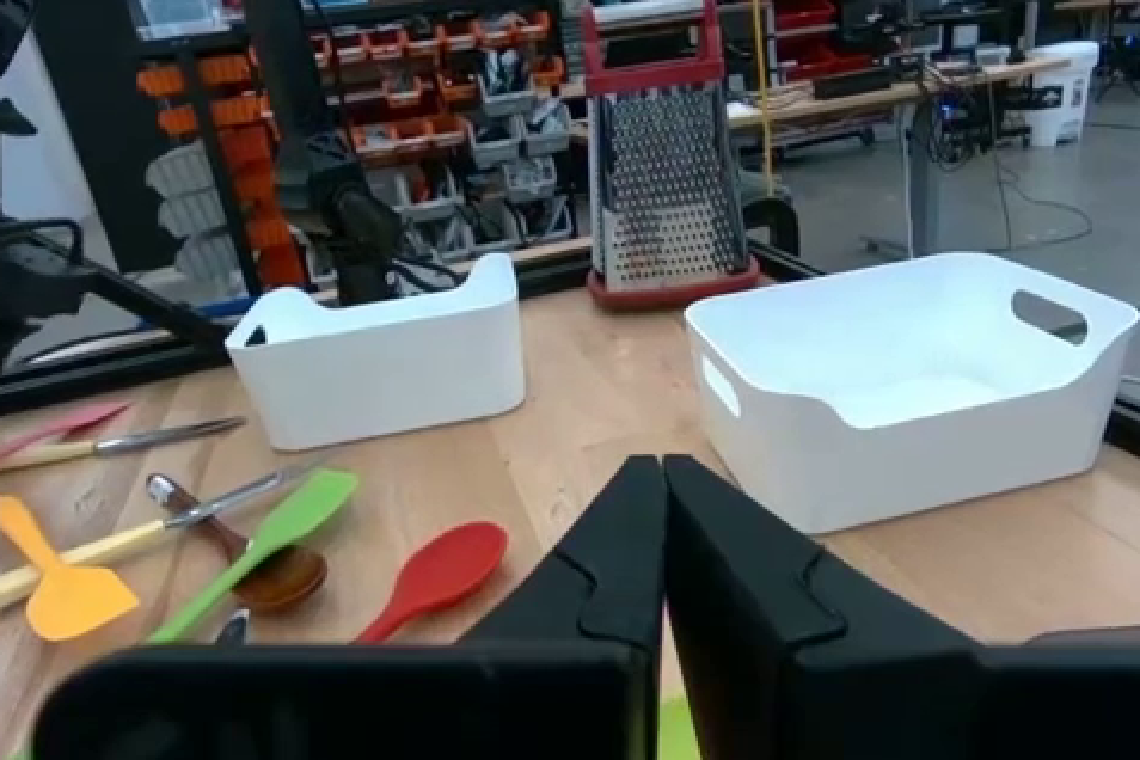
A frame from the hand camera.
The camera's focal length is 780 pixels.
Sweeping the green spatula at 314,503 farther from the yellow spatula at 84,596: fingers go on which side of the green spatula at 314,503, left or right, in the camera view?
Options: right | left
left
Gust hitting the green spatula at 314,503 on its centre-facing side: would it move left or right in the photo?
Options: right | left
left
